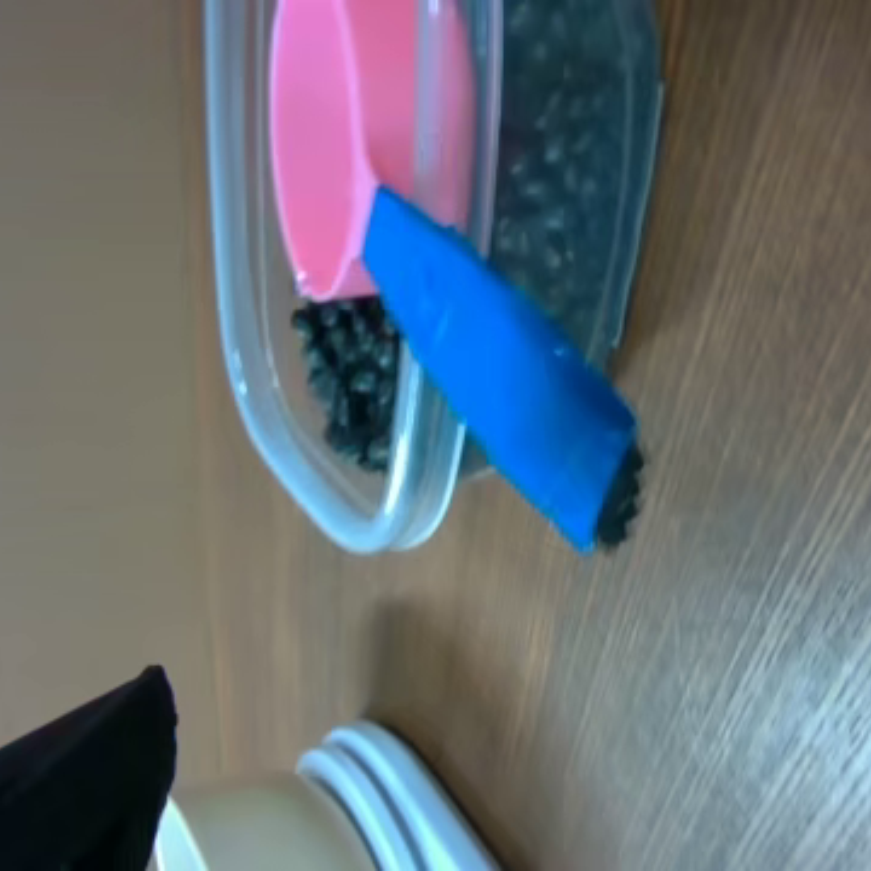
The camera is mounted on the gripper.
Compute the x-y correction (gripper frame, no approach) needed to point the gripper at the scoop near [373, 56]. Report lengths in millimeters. 35 mm to the left; 75 mm up
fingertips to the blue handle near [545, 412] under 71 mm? yes
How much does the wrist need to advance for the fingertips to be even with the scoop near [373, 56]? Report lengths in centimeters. roughly 9.0 cm
